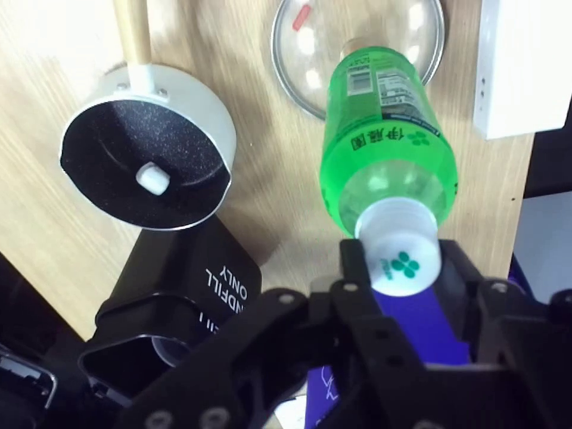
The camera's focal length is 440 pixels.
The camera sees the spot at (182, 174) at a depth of 55.7 centimeters.
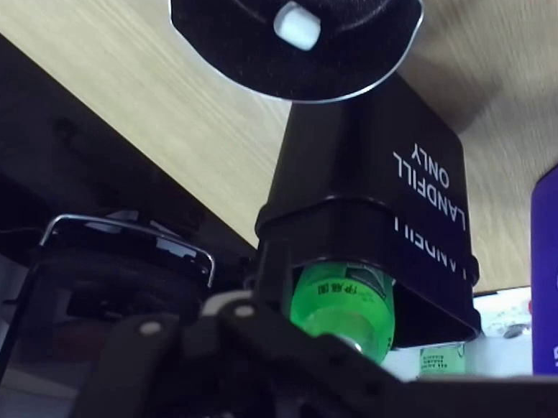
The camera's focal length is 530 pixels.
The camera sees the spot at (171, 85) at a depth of 56.3 centimeters.
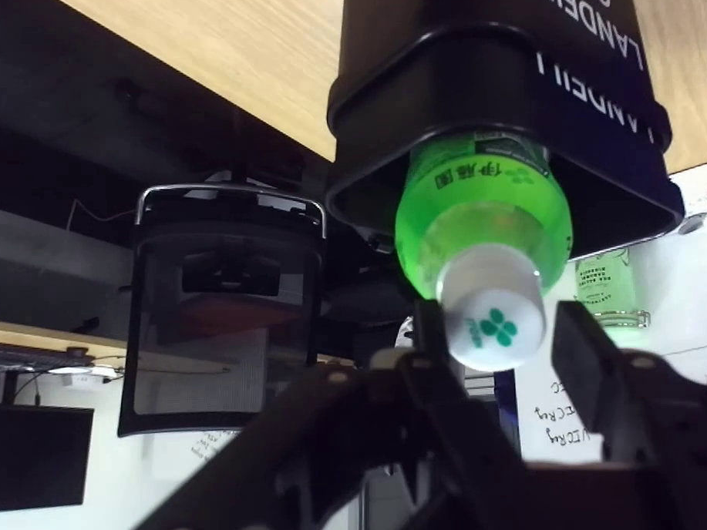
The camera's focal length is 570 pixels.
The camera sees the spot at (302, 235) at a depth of 167.0 centimeters.
